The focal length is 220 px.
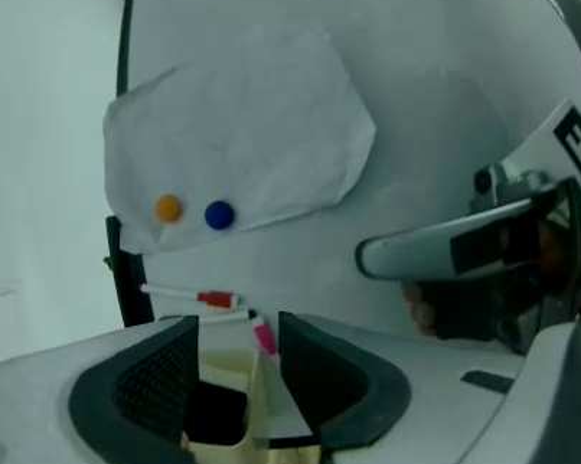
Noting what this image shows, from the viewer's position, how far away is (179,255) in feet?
0.695

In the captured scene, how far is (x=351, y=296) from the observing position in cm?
21.6

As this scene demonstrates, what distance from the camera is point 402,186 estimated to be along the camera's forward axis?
0.715 feet

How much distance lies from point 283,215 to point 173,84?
19.7 centimetres

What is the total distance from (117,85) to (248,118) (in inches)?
8.70

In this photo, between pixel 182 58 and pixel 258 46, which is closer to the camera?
pixel 258 46

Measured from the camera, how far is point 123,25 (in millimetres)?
204

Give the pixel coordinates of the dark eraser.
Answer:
(215,415)

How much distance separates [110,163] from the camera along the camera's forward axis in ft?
0.641

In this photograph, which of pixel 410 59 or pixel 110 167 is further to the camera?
pixel 410 59

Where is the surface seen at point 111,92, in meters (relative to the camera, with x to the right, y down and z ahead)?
(-0.334, -0.272, 0.279)

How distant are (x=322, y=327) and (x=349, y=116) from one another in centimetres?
18.2

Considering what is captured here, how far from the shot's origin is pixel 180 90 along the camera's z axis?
7.60 inches

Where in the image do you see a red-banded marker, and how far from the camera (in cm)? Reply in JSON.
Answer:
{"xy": [218, 300], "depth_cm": 20.5}

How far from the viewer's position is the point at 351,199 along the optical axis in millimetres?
216

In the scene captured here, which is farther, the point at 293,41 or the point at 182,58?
the point at 182,58

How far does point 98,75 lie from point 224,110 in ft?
1.317

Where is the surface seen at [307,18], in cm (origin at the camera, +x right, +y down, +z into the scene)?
(4.1, -27.7, 21.7)

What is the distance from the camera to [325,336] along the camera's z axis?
78 millimetres
